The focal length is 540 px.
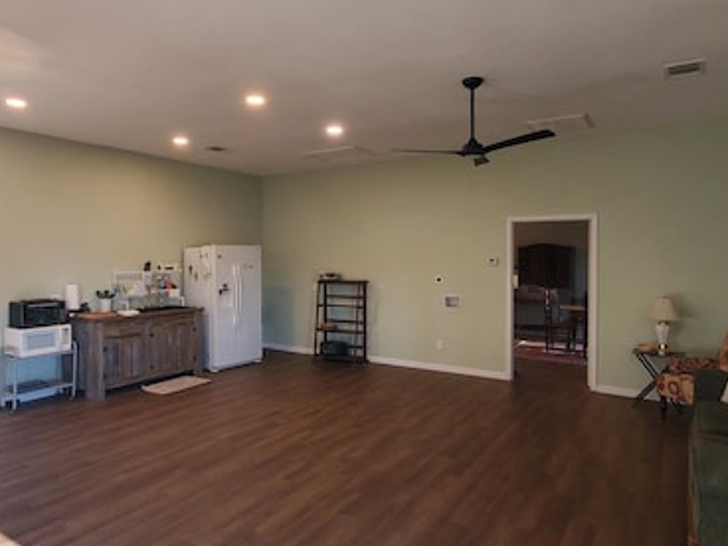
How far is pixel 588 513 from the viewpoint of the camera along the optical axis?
11.3ft

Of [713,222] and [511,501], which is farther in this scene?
[713,222]

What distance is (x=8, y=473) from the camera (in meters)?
3.77

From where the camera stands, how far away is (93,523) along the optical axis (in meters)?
3.11

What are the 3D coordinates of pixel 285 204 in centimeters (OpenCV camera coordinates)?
(-132, -113, 887)

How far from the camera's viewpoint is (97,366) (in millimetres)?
5808

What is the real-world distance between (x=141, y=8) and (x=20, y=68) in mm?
1479

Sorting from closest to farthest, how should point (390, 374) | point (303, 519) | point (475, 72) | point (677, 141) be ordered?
point (303, 519) → point (475, 72) → point (677, 141) → point (390, 374)

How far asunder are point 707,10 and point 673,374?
3.43m

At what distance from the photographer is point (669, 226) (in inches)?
240

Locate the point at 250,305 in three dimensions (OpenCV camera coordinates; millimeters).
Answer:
(-1712, 485, 7917)

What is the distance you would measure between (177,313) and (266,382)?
1475 millimetres

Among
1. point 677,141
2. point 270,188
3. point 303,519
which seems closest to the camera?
point 303,519

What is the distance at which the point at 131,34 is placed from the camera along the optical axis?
323 centimetres

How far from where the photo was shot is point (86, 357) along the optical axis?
19.3 feet

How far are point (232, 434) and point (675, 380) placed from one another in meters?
4.15

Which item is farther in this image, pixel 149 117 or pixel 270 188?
pixel 270 188

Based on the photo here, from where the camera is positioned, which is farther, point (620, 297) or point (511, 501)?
point (620, 297)

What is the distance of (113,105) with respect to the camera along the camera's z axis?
468 cm

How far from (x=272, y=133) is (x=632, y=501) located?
4.66 meters

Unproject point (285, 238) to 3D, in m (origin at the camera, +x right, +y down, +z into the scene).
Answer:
(-1.33, -0.58, 8.89)

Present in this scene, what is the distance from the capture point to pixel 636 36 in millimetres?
3517

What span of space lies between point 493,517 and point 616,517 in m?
0.74
